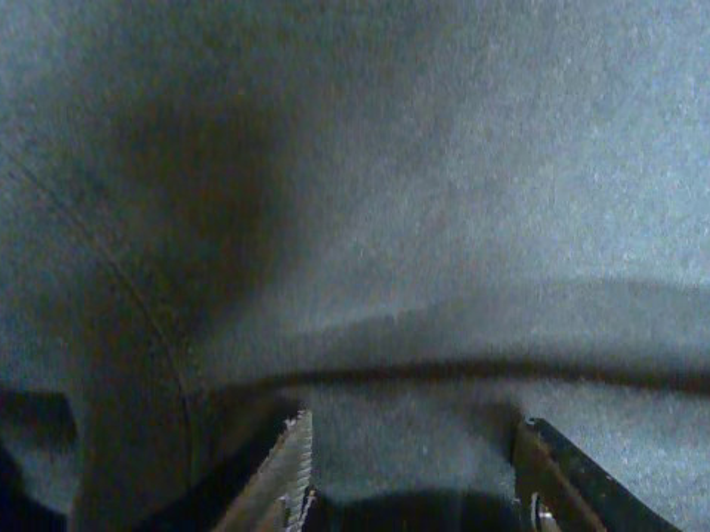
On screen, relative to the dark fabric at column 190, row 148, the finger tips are lower.
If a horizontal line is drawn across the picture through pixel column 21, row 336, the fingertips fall below it.
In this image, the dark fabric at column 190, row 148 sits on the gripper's left.
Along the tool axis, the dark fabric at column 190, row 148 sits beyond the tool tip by 0.014 m.
